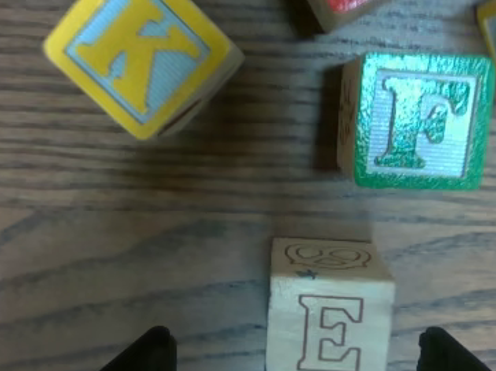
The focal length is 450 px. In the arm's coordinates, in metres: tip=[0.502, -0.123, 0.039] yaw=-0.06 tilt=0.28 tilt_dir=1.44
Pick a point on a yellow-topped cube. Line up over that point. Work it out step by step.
Yellow-topped cube: pixel (139, 48)
Spot straight below the gripper: (285, 327)
Error right in the picture ≈ -0.032 m
Error up in the picture ≈ 0.064 m
Picture right, in the arm's axes = (cos(yaw), sin(yaw)) = (cos(-0.06), sin(-0.06)) = (0.998, -0.060)
Picture up, in the arm's axes = (-sin(yaw), cos(yaw)) = (0.060, 0.998)
Move = error right × picture right + error up × picture up = -0.032 × (0.998, -0.060) + 0.064 × (0.060, 0.998) = (-0.028, 0.066) m
New position = tip + move = (0.502, -0.123) + (-0.028, 0.066) = (0.474, -0.057) m
Distance to move = √((-0.028)² + 0.066²) = 0.072 m
Lined up before the move (within 0.02 m)? 0.072 ≥ 0.02, so no
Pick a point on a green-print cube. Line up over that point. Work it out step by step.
Green-print cube: pixel (415, 96)
Spot straight below the gripper: (285, 327)
Error right in the picture ≈ 0.027 m
Error up in the picture ≈ 0.055 m
Picture right, in the arm's axes = (cos(yaw), sin(yaw)) = (cos(-0.06), sin(-0.06)) = (0.998, -0.060)
Picture up, in the arm's axes = (-sin(yaw), cos(yaw)) = (0.060, 0.998)
Move = error right × picture right + error up × picture up = 0.027 × (0.998, -0.060) + 0.055 × (0.060, 0.998) = (0.030, 0.053) m
New position = tip + move = (0.502, -0.123) + (0.030, 0.053) = (0.532, -0.070) m
Distance to move = √(0.030² + 0.053²) = 0.061 m
Lined up before the move (within 0.02 m)? 0.061 ≥ 0.02, so no
